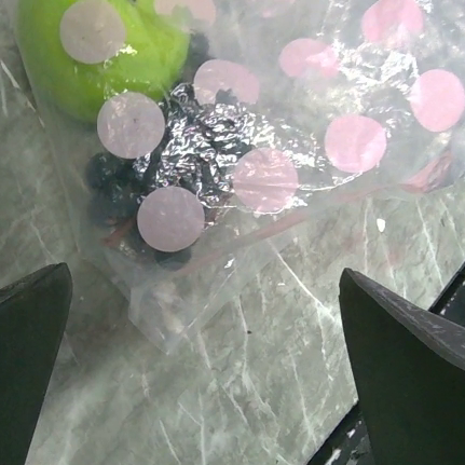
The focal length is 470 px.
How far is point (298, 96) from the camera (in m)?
0.192
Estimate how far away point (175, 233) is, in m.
0.182
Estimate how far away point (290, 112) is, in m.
0.189
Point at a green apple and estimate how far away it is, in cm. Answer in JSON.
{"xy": [101, 37], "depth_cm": 18.1}
